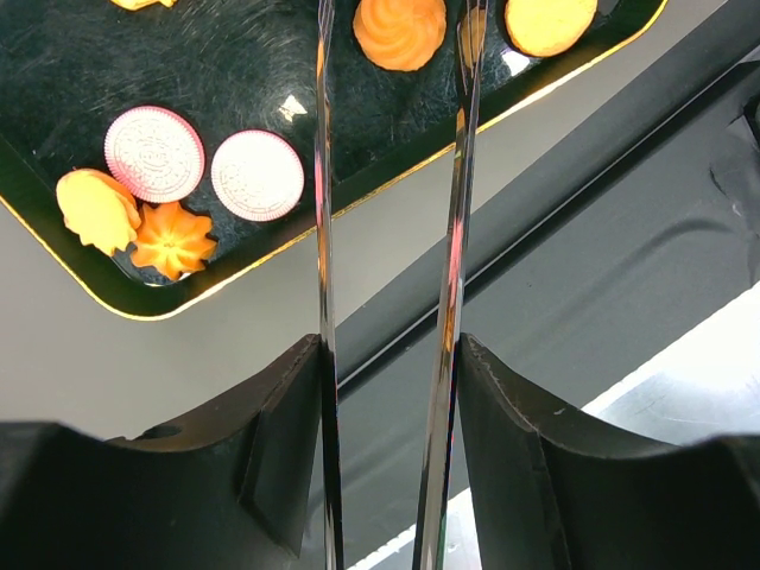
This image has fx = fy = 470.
Left or right of the gripper: the black tray @ (226, 64)? Tell me briefly.
Answer:
Confirmed: left.
I need to line up with the round orange cookie @ (399, 32). How far sideways? Tell me briefly.
Answer:
Probably 0.004 m to the right.
How far must you still advance to be level with the black tray @ (226, 64)? Tell me briefly.
Answer:
It's 0.134 m.
Would the hand remain short of the round orange cookie @ (399, 32) following a 0.17 m forward move along its axis?
Answer:
no
